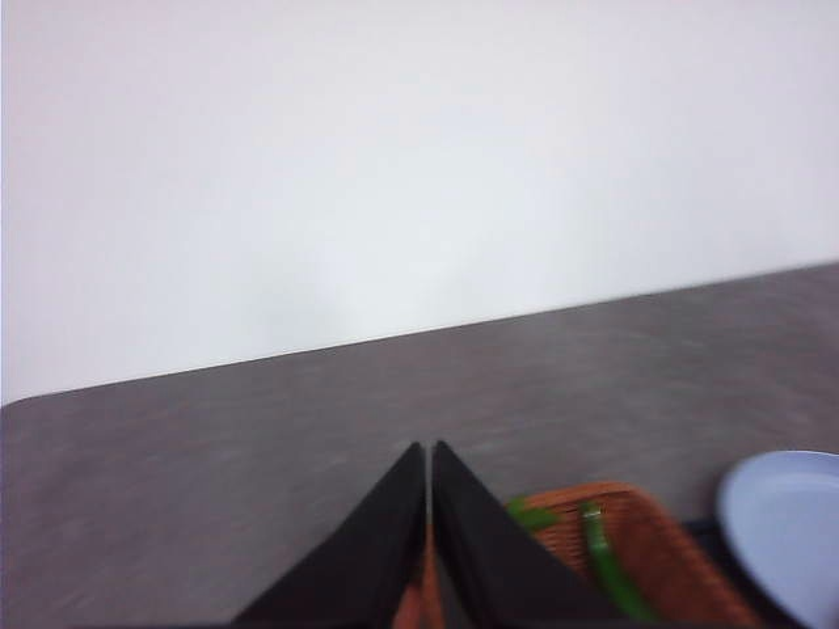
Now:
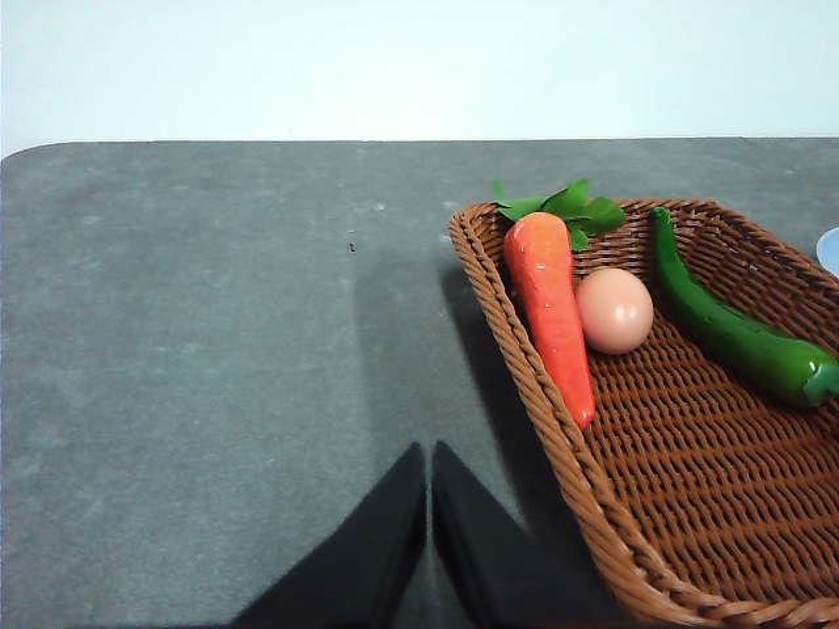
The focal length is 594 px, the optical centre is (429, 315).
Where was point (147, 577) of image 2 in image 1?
out of view
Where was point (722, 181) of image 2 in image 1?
[638, 368]
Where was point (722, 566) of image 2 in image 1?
out of view
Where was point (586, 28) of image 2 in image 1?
[502, 235]
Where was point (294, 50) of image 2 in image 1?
[240, 292]
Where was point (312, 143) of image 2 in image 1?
[265, 362]
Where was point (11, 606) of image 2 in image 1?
out of view
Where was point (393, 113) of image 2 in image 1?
[338, 324]
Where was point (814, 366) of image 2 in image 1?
out of view
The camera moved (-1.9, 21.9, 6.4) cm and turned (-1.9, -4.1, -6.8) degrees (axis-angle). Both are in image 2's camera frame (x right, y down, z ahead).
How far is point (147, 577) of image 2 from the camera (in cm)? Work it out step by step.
Match in image 1: out of view, so can't triangulate
Depth by eye ≈ 23.2 cm
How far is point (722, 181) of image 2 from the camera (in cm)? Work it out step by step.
Match in image 1: (638, 368)
Lens distortion: small
With the camera's turn undone = (638, 368) rotated by (1.9, 4.1, 6.8) degrees = (679, 377)
Shift in y = 377 − 181 = 196 px
Pixels from centre = 377 − 315 = 62 px
Depth = (focal length × move down − pixels from centre × move ahead) ÷ shift = (594 × 21.9 − 62 × 6.4) ÷ 196 = (13008.6 − 396.8) ÷ 196 = 12611.8 ÷ 196 = 64.3 cm
